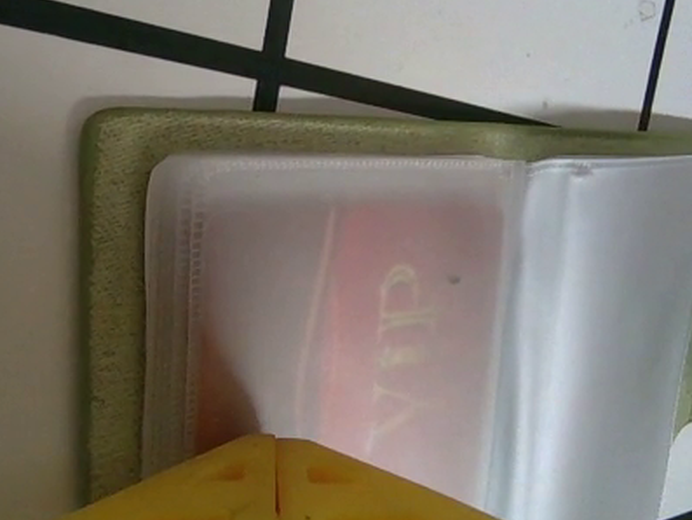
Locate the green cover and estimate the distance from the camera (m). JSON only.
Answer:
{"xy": [117, 306], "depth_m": 0.085}

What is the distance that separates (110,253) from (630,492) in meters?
0.142

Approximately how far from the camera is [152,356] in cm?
8.8

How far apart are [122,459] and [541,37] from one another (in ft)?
0.338

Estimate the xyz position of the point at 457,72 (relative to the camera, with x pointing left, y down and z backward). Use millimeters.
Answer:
(-19, -32, -119)

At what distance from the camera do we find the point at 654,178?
145mm

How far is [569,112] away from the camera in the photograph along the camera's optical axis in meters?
0.142

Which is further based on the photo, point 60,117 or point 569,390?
point 569,390

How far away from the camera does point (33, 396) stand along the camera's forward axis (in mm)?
84

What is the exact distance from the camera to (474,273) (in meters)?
0.118

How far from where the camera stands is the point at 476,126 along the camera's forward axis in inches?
4.63

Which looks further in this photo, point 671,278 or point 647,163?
point 671,278

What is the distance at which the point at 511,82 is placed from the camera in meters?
0.128

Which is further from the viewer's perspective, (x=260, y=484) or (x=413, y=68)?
(x=413, y=68)

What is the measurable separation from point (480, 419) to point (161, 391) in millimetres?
63

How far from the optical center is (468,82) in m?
0.121

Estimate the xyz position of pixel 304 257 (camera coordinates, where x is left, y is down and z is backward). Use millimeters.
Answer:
(6, 0, -96)

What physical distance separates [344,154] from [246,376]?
0.034 m
